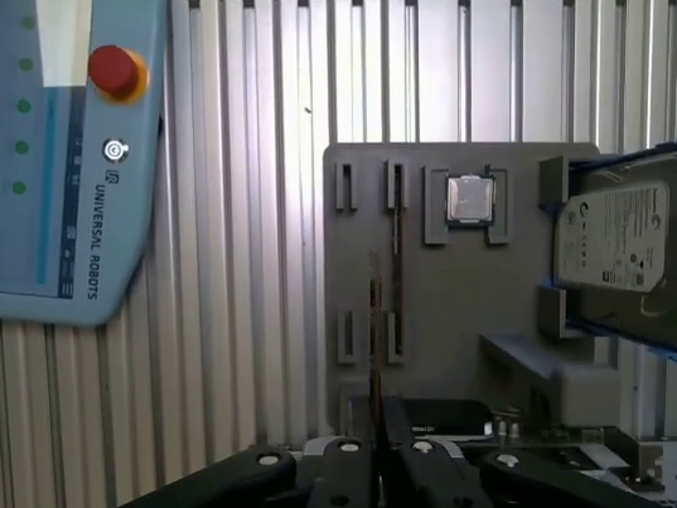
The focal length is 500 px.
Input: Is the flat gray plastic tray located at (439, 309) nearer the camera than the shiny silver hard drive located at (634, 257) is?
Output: No
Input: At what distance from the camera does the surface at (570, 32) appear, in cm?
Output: Roughly 38.0 cm from the viewpoint.
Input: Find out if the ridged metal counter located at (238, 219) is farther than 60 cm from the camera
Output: No
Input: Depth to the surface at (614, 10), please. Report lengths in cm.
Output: Looks like 37.6 cm.
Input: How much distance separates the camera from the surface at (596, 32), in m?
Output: That's 0.379 m.
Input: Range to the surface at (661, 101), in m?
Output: It's about 0.380 m away.
